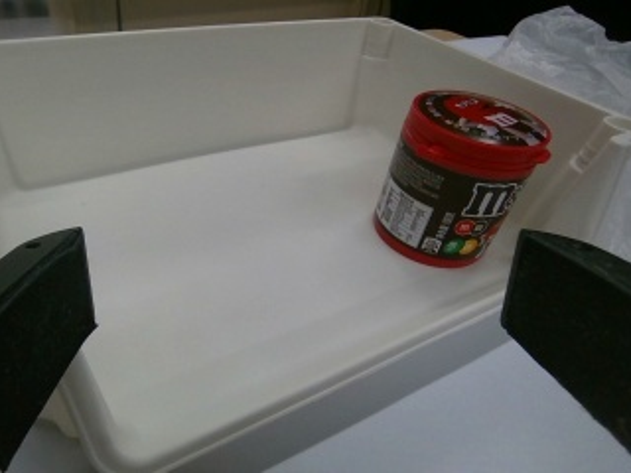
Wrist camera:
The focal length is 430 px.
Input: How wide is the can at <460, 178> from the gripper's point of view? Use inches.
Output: 2.3 in
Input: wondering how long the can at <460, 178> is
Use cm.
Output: 8.8 cm
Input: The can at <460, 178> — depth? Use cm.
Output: 19.6 cm
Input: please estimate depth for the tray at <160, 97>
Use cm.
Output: 26.8 cm
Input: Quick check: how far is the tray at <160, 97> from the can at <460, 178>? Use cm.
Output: 18.0 cm
